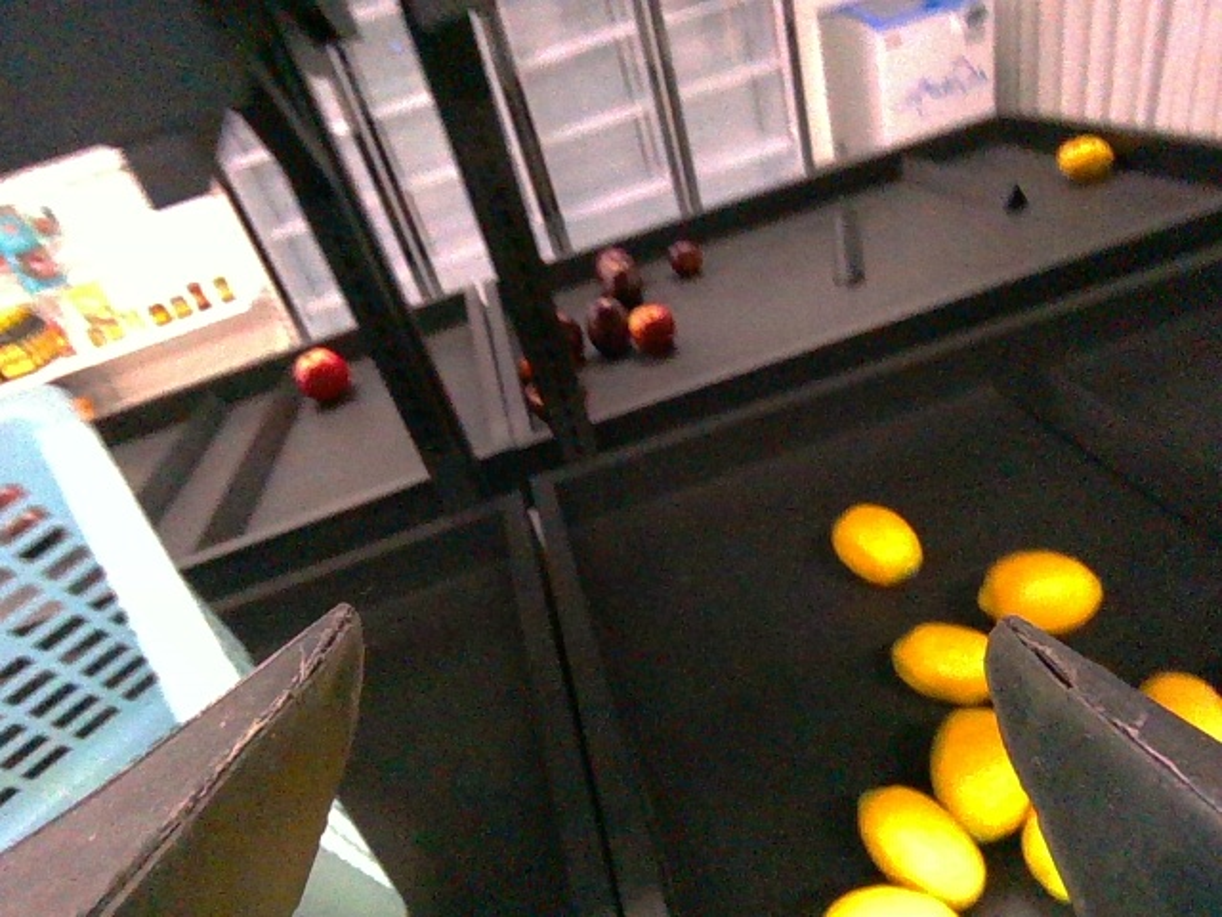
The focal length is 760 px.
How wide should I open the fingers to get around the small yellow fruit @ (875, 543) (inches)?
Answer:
3.3 inches
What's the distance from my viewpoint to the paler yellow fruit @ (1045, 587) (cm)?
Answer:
59.6 centimeters
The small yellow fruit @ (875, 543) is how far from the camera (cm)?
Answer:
69.5 centimeters
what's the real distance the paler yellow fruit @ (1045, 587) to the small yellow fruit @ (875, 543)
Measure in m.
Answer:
0.144 meters
